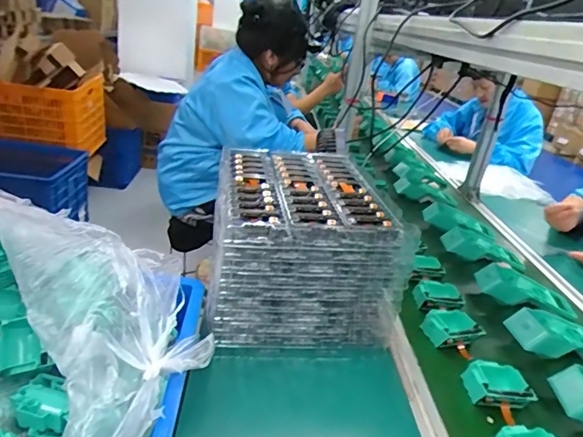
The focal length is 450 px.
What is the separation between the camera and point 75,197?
7.550 feet

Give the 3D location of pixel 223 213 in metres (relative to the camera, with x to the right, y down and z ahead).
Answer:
(-0.100, -0.008, 0.661)

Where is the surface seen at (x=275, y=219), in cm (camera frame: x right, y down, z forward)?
(-2.2, 0.1, 62.4)

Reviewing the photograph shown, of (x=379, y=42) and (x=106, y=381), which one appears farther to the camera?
(x=379, y=42)

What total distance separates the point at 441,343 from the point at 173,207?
1.154 meters

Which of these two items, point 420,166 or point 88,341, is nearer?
point 88,341

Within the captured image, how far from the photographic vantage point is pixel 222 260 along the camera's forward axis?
0.605 metres

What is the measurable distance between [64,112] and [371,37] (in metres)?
1.580

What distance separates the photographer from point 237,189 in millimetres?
725

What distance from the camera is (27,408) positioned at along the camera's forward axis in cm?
54.3

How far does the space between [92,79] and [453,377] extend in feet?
7.819

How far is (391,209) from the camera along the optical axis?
2.347 feet

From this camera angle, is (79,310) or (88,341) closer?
(88,341)

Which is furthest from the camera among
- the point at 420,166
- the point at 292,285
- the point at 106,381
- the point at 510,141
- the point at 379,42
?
the point at 510,141

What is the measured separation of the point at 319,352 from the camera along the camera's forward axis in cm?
68.1

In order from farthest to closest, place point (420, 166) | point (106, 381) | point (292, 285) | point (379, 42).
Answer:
1. point (420, 166)
2. point (379, 42)
3. point (292, 285)
4. point (106, 381)

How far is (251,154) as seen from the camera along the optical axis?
89.4 centimetres

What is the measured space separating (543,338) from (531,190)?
1092 mm

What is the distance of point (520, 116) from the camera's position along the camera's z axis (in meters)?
2.017

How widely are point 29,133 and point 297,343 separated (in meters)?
2.256

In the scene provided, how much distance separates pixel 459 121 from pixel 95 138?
6.369ft

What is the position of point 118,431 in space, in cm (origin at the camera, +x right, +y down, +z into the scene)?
(-16.5, 20.3, 43.2)

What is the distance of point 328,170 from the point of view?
87.6 cm
